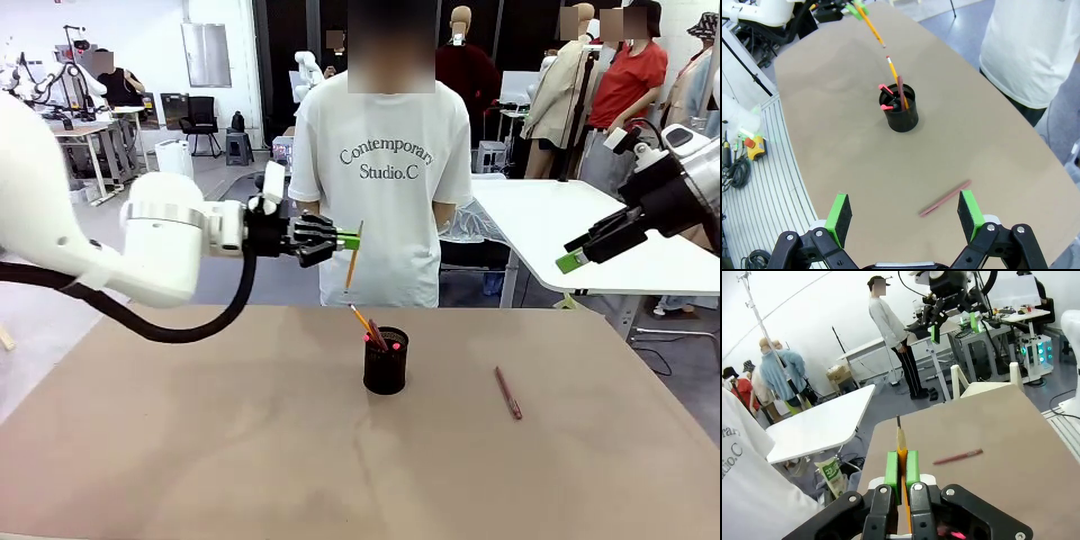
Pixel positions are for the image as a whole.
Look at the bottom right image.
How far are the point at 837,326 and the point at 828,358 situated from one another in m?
0.755

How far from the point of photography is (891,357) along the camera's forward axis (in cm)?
399.3

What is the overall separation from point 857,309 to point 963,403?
3.758 m

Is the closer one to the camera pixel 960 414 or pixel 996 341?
pixel 960 414

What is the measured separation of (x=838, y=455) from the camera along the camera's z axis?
7.047ft

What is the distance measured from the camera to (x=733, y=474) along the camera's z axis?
0.318m

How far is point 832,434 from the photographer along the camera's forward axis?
93.9cm

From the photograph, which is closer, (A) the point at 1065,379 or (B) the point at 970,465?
(B) the point at 970,465

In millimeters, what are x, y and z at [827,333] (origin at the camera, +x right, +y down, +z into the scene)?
(-1607, -1620, 3959)

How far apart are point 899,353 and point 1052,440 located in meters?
2.224

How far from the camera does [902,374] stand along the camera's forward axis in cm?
395.3

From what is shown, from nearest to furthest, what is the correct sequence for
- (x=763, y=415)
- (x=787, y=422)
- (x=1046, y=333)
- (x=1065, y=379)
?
(x=787, y=422), (x=1065, y=379), (x=763, y=415), (x=1046, y=333)

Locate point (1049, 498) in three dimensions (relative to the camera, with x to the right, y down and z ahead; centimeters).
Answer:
(30.9, 18.7, 31.6)

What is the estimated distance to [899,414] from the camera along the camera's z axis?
9.244ft

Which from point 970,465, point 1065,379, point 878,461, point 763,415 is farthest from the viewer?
point 763,415

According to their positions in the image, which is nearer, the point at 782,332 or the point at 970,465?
the point at 970,465

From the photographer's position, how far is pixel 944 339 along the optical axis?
382.6 cm

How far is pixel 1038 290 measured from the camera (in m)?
2.074

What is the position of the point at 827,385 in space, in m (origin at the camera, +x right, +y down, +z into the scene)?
(-1.780, -0.570, 4.592)

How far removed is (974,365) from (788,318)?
4031mm

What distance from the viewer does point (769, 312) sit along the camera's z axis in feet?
12.060

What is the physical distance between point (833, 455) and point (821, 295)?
326.8cm

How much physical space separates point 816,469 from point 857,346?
2681mm
